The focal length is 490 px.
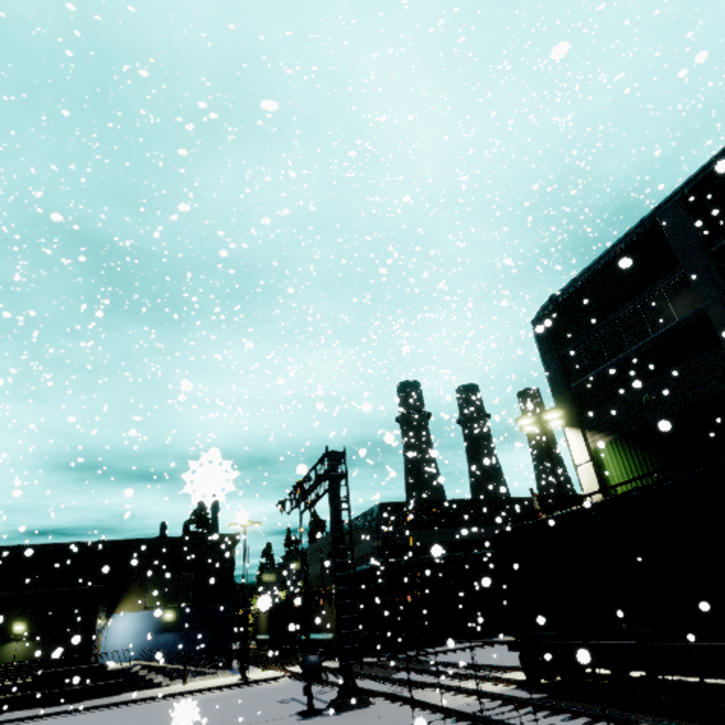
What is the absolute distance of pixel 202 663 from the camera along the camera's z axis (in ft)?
141

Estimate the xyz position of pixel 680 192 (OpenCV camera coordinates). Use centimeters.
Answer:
(1241, -665, 1834)

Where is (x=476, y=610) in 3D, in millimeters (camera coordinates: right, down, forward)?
(9523, 20453, 41434)

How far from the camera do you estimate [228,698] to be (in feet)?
87.0

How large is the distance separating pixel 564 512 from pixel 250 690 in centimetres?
2275

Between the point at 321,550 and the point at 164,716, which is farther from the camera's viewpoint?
the point at 321,550

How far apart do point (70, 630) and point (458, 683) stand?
2804cm

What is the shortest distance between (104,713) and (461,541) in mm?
28015

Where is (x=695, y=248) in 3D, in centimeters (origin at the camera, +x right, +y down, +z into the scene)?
(1181, -405, 1677)

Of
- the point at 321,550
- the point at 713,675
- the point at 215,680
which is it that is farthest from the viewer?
the point at 321,550

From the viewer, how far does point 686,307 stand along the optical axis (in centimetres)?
1738

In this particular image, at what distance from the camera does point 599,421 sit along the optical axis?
68.1 ft

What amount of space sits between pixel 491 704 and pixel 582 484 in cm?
957

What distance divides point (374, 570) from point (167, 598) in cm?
1887

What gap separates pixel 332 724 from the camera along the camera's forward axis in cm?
1556

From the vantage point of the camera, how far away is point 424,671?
25.0 metres

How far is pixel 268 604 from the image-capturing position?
4.71 m

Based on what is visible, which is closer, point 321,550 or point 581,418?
point 581,418

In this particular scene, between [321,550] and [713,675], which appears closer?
[713,675]

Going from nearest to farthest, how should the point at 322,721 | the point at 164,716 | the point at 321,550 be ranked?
the point at 322,721, the point at 164,716, the point at 321,550

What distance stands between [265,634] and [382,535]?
35.3 m

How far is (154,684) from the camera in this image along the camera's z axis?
3322 centimetres

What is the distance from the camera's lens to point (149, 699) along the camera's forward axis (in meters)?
29.0
